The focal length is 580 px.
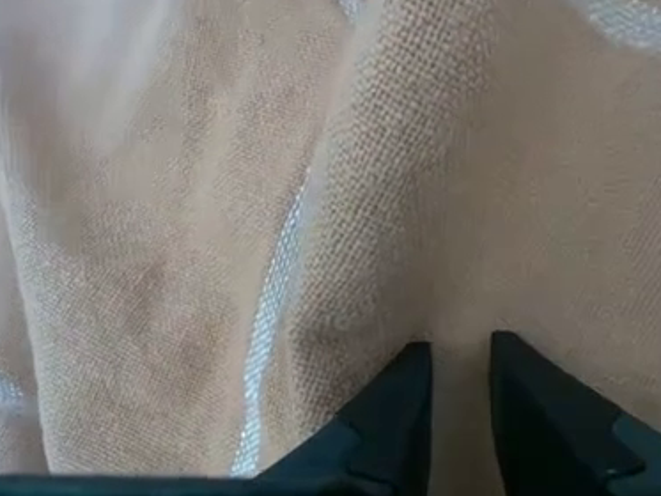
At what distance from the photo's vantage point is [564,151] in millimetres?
96

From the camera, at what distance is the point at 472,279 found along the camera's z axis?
0.333ft

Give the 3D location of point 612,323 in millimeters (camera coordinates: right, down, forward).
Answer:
(46, 12, 88)

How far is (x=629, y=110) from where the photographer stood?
0.297 ft

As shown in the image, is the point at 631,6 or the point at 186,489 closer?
the point at 186,489

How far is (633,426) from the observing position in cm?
6.6

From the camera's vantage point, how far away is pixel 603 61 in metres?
0.09

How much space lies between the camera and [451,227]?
10.1 centimetres

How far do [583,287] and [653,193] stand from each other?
0.062ft

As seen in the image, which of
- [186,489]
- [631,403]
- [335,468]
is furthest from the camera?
[631,403]

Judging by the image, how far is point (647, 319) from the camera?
3.35 inches

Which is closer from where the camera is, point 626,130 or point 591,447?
point 591,447

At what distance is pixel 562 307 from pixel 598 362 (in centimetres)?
1.1

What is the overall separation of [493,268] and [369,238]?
2.3 cm

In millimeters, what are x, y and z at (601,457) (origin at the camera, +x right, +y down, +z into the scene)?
(30, 23, 59)

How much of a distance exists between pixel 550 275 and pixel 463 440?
0.109ft

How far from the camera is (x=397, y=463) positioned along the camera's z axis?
0.198 ft

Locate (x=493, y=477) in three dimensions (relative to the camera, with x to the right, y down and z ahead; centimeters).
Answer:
(2.9, 4.1, 9.7)

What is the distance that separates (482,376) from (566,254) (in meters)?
0.03

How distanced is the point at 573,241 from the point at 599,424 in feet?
0.12

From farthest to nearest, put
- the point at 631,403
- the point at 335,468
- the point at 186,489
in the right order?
the point at 631,403
the point at 335,468
the point at 186,489

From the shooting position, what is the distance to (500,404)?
9.4 centimetres

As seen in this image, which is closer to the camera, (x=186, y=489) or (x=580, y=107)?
(x=186, y=489)
